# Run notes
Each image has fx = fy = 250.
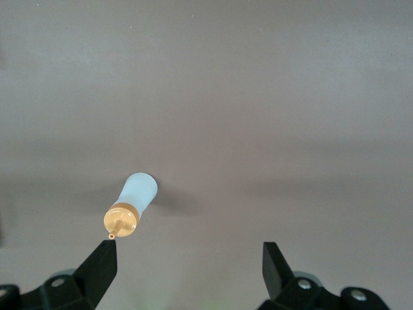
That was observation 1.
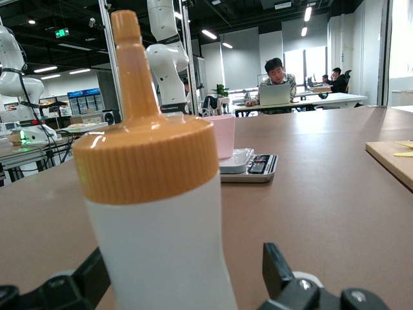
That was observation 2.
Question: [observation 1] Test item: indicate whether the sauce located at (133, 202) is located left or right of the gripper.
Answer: Left.

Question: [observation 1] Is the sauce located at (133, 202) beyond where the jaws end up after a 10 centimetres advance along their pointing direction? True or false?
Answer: True.

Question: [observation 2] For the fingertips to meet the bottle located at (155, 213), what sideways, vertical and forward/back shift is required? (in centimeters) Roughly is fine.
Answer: Left by 1 centimetre, up by 5 centimetres, back by 8 centimetres.

